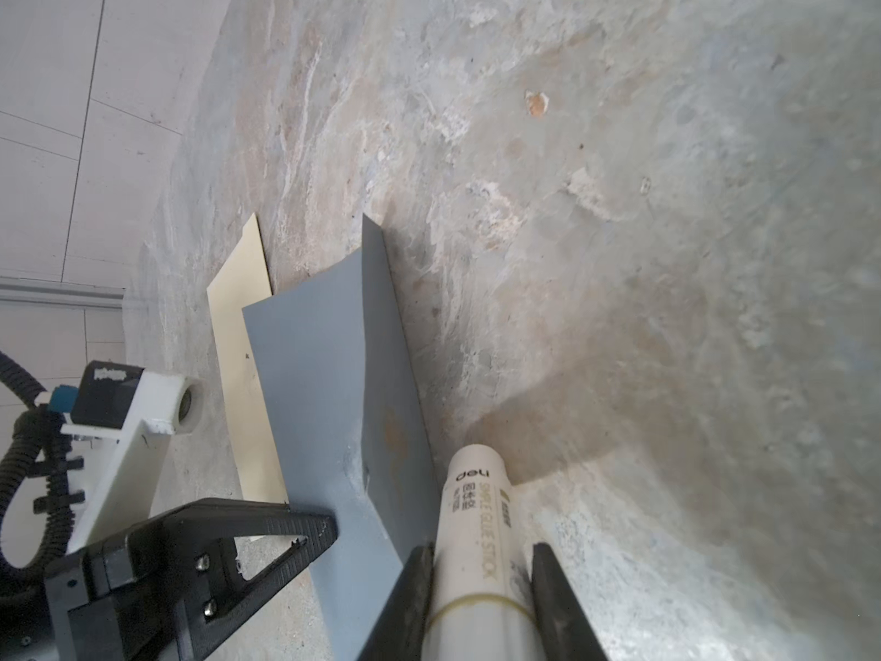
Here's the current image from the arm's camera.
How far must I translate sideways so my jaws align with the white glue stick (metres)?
Right: 0.003 m.

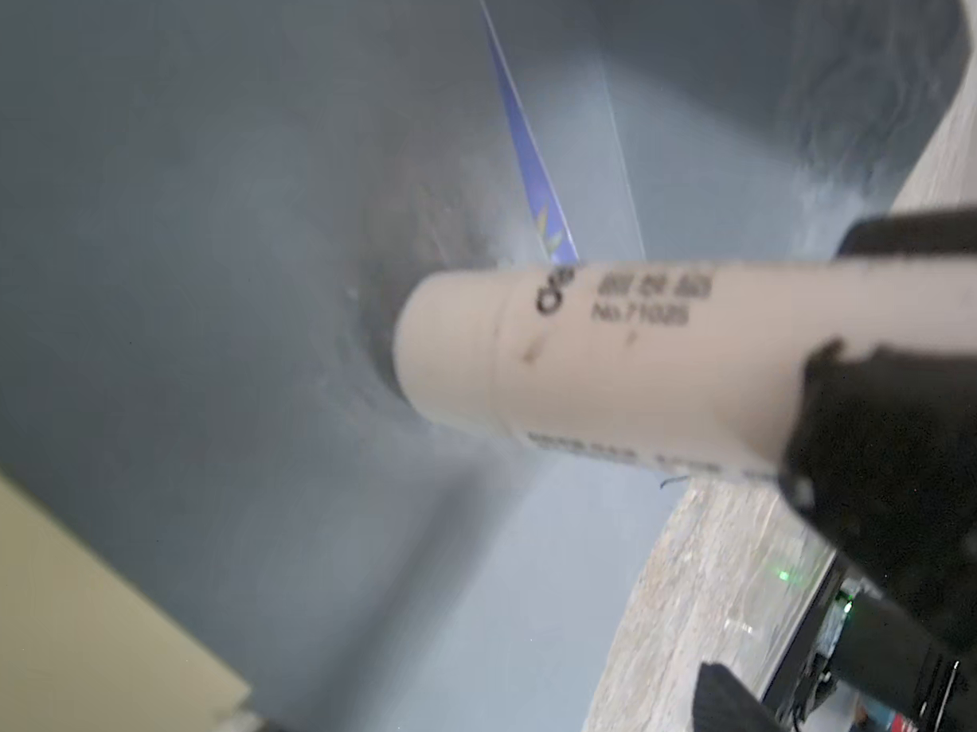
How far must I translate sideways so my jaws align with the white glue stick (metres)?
Right: 0.012 m.

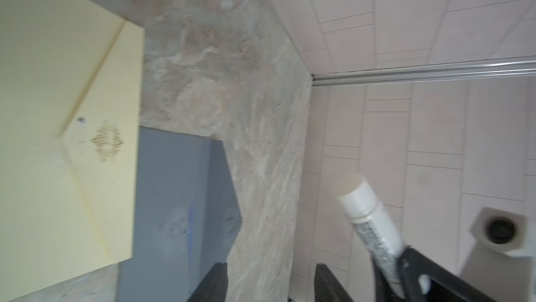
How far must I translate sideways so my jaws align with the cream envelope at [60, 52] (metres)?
Left: 0.162 m.

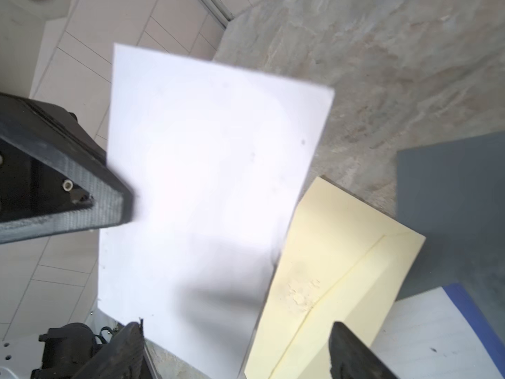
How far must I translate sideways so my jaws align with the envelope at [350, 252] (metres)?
Right: 0.121 m.

